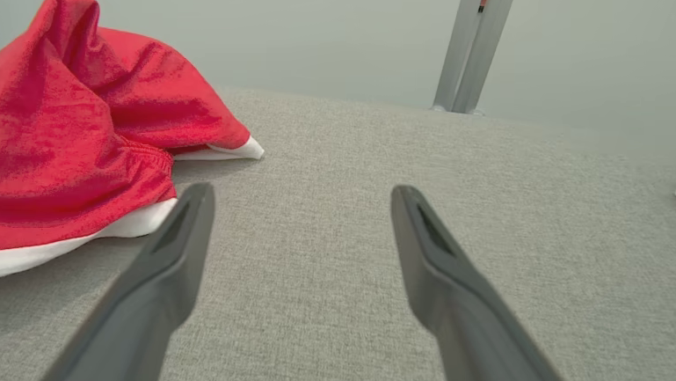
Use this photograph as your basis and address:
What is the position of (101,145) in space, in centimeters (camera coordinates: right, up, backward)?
(-12.1, 2.3, -20.7)

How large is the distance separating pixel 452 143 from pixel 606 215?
0.12m

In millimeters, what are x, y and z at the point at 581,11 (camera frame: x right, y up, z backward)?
(370, 273, -680)

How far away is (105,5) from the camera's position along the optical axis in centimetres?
66.2

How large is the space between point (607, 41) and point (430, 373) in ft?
2.32

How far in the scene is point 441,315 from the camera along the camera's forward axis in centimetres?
8.0

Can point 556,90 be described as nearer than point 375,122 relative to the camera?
No

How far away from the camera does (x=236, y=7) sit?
0.67m

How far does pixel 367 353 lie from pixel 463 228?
0.379ft

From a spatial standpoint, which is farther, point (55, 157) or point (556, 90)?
point (556, 90)

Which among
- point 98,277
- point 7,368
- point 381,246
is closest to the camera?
point 7,368

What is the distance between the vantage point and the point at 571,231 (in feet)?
0.98

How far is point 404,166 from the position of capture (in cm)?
34.0

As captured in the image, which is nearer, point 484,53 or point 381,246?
point 381,246

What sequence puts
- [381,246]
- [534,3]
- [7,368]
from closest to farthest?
[7,368], [381,246], [534,3]

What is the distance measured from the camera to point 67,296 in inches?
8.27

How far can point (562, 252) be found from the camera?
281mm

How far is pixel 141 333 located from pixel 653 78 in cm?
89.2

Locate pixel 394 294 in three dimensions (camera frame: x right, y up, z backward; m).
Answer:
(0.030, -0.056, -0.237)

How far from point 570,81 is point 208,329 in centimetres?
74.4

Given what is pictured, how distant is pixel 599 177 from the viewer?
36.6 centimetres

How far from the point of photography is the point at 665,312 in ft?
0.83

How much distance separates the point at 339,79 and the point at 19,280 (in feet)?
2.01
